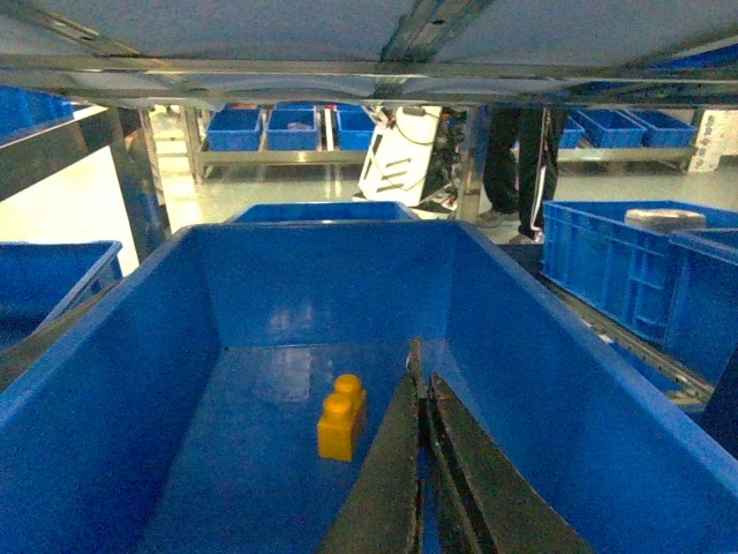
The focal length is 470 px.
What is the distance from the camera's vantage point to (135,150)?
0.844m

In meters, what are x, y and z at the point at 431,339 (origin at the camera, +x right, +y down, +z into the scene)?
(0.066, 0.070, 0.635)

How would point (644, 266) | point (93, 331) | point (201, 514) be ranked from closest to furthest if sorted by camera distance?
point (93, 331) → point (201, 514) → point (644, 266)

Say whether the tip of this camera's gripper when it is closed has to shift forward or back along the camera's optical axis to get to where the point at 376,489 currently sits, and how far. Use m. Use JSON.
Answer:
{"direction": "back", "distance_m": 0.033}

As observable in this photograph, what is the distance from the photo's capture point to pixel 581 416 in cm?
29.9

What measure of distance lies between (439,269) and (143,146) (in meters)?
0.611

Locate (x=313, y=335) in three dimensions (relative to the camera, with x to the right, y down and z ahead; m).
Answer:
(-0.093, 0.063, 0.624)

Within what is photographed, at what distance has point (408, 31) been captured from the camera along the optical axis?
0.315 m

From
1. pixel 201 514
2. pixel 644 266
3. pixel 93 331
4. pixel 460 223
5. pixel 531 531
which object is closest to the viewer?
pixel 531 531

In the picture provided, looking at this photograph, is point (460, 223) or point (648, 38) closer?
point (648, 38)

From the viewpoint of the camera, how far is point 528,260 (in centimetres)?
105.3

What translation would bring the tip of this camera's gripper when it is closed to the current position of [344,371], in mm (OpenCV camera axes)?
(-56, 79, 474)

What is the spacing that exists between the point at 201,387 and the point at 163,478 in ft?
0.436

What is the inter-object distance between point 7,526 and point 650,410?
323 mm

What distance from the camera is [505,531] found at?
6.2cm

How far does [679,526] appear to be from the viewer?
0.218 metres

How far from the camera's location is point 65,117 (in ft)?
2.384

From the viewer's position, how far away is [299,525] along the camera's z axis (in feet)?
1.226

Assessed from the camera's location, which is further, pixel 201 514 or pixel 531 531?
pixel 201 514

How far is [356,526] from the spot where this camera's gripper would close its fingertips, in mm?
41

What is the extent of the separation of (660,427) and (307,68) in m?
0.380

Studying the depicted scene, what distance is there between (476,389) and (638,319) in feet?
1.176

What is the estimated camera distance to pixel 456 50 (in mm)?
367

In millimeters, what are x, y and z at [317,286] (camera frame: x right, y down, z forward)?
(-85, -2, 610)

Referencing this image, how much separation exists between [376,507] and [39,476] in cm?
26.9

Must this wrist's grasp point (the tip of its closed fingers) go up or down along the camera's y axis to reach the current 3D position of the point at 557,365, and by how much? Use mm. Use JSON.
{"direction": "down", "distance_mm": 32}

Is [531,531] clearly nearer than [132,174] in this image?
Yes
